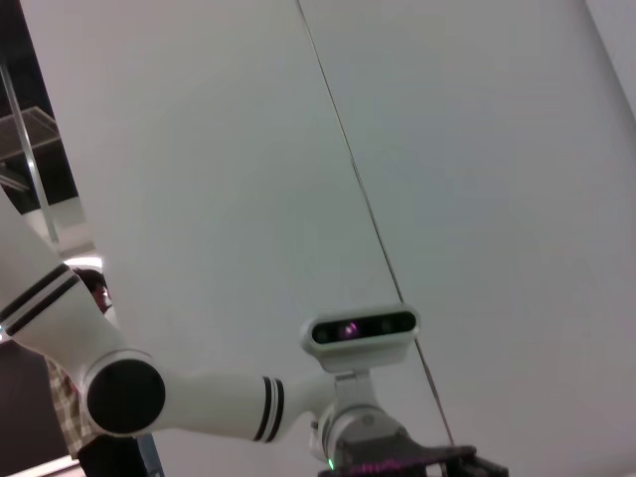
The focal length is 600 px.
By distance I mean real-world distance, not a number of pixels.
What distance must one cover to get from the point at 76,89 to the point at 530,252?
0.692 m

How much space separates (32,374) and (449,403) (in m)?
2.781

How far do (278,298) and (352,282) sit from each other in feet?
0.352

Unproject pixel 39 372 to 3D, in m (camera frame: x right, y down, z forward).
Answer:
(-1.424, 0.660, 3.032)

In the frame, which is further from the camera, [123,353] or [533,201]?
[533,201]

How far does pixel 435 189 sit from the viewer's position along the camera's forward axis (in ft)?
2.742

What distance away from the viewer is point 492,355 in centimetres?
82.4

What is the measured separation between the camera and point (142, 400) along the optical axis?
492mm

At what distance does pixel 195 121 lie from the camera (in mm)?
874

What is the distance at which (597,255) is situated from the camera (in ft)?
2.662

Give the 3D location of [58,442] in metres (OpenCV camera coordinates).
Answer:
(-1.319, 1.004, 3.007)

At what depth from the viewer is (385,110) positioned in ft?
2.769

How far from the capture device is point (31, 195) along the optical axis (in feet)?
11.898

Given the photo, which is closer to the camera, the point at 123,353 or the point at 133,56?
the point at 123,353

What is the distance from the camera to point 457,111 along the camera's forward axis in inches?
32.86

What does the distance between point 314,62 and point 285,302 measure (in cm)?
34.4

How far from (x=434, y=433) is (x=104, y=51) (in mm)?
723

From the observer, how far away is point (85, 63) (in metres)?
0.894

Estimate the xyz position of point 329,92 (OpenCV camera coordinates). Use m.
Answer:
(0.007, -0.209, 0.853)

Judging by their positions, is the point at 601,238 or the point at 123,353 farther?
the point at 601,238

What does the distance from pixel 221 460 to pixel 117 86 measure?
559mm
